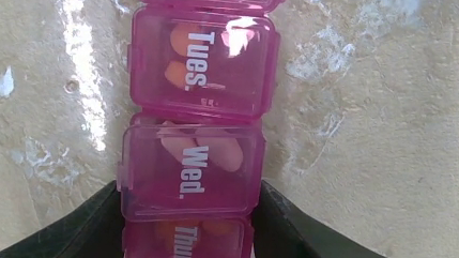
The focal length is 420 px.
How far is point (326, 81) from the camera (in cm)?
13.9
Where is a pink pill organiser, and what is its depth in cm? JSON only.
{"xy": [197, 62], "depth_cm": 11.3}
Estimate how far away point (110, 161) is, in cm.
14.8
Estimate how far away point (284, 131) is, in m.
0.144
